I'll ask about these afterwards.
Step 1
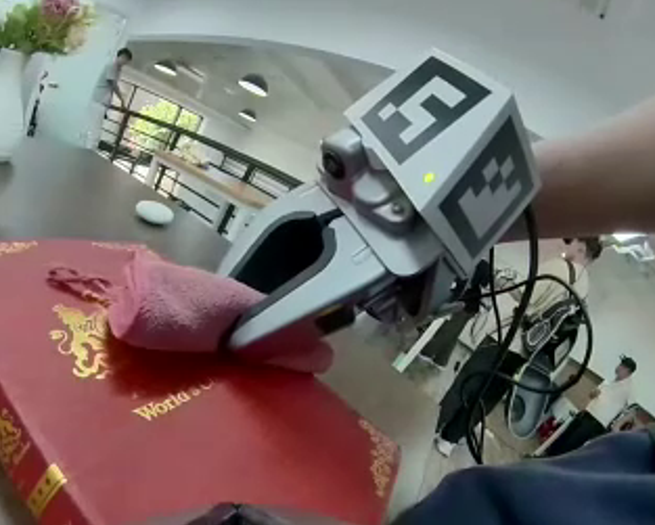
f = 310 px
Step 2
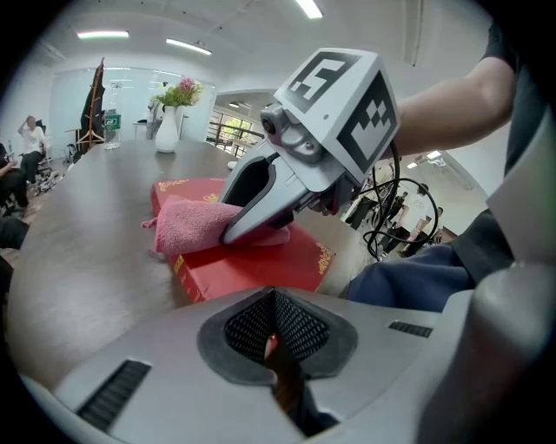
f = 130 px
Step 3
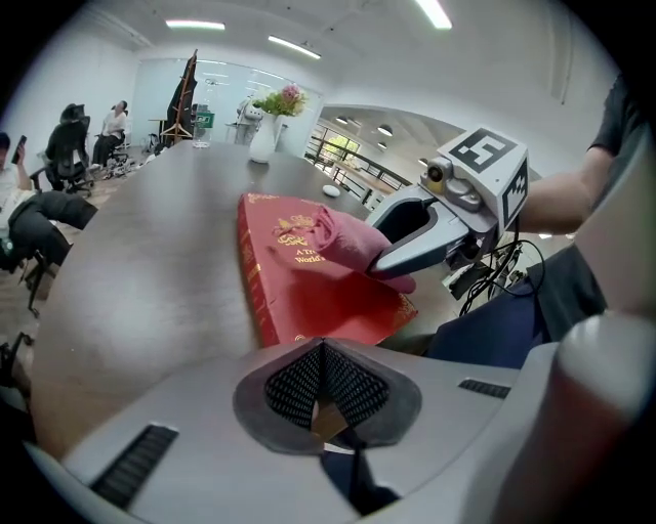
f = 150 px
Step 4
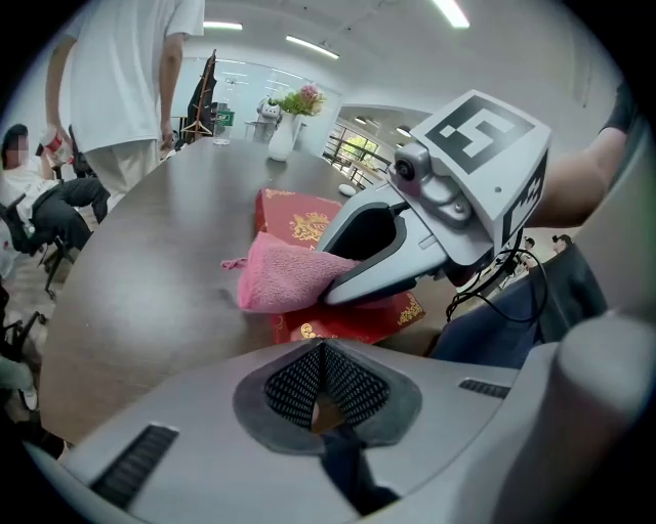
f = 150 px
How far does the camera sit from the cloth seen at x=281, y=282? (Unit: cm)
Somewhere near 11.4 centimeters.
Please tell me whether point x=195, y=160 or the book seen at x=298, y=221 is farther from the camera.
That's point x=195, y=160.
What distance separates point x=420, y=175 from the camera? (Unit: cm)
Approximately 10.4 centimeters.
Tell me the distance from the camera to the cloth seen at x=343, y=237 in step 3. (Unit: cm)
The camera is 11.0 centimeters from the cloth seen at x=343, y=237 in step 3.
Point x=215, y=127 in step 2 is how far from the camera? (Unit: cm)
Its depth is about 403.3 centimeters.
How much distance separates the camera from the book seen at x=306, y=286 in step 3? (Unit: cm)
Its depth is about 15.1 centimeters.
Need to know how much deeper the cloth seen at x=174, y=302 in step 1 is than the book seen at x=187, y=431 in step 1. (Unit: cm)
About 2.4 centimeters further away.
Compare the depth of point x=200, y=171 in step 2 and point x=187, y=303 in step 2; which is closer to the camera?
The closer one is point x=187, y=303 in step 2.
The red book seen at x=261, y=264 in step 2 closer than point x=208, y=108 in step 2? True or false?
True.
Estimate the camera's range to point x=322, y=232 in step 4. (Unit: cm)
I'd estimate 22.1 centimeters.
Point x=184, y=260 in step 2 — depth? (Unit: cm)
It's about 10.5 centimeters away.
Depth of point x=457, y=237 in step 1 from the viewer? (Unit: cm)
Close to 15.5 centimeters.
